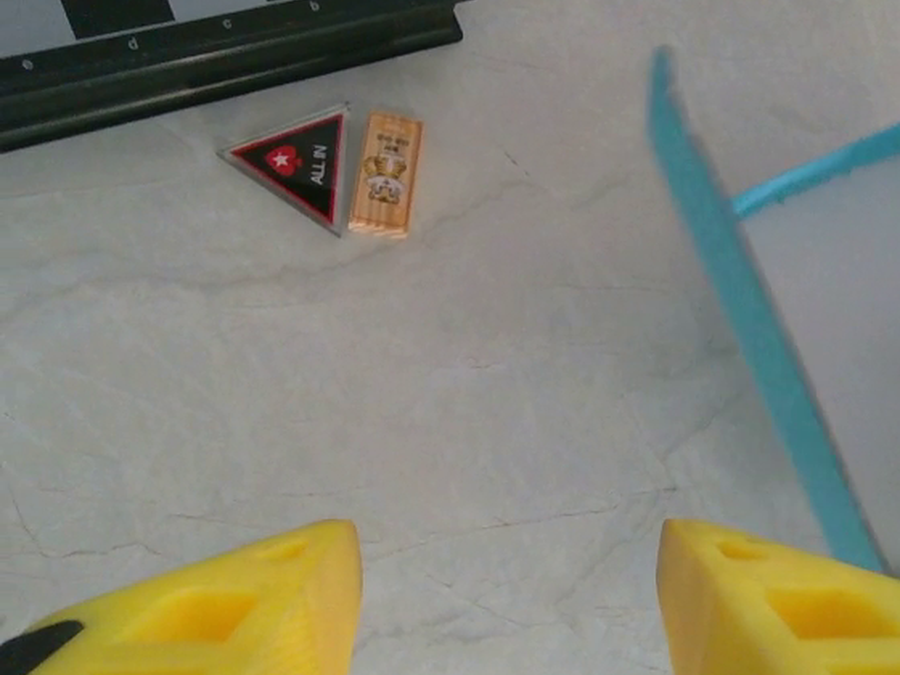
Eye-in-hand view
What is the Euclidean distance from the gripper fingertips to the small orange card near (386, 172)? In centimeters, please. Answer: 25.2
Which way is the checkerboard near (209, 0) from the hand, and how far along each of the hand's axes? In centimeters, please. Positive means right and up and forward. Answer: -13.1, 7.6, 24.1
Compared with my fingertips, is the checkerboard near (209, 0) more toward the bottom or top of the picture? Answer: top
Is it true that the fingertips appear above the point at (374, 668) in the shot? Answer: yes
